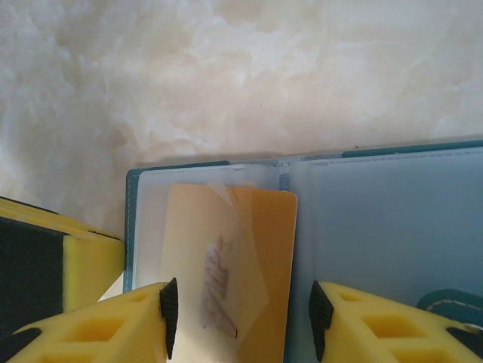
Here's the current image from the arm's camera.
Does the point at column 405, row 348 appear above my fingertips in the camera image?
no
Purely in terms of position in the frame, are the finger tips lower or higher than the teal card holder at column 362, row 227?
lower
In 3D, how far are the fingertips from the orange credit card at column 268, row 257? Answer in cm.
around 1.5 centimeters
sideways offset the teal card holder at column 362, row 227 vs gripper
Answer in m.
right: 0.039 meters
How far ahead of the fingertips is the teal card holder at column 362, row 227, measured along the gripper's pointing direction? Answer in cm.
around 1.2 centimeters
